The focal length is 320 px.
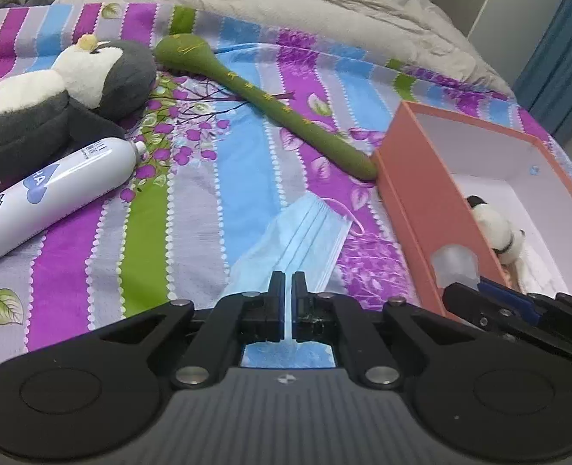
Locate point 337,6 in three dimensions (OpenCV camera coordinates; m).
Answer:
(0.125, -0.539, 0.631)

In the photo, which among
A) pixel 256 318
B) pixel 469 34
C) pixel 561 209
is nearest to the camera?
pixel 256 318

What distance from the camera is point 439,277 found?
0.631 ft

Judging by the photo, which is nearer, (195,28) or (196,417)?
(196,417)

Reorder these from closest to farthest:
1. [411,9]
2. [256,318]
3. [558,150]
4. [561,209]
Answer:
[256,318], [561,209], [558,150], [411,9]

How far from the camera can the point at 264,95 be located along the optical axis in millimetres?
464

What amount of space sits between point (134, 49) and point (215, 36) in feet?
0.82

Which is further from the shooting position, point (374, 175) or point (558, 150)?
point (558, 150)

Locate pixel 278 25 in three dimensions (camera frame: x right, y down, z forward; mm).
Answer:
(-17, -419, 560)

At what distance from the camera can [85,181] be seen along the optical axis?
0.30 m

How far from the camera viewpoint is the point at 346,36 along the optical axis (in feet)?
1.97

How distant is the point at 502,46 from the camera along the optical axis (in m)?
1.55

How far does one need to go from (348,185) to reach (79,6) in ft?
2.16

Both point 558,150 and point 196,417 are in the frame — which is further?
point 558,150

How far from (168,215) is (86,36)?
0.905 ft

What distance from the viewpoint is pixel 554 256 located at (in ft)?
1.42

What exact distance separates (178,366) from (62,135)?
383 mm

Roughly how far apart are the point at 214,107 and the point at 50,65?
0.38 metres

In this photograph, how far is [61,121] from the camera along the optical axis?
0.30 m

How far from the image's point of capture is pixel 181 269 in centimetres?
30.2

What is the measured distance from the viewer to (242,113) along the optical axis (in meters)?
0.47

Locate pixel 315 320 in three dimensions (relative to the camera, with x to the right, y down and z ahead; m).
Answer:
(0.009, 0.027, 0.096)

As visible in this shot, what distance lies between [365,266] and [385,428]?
30.3 centimetres
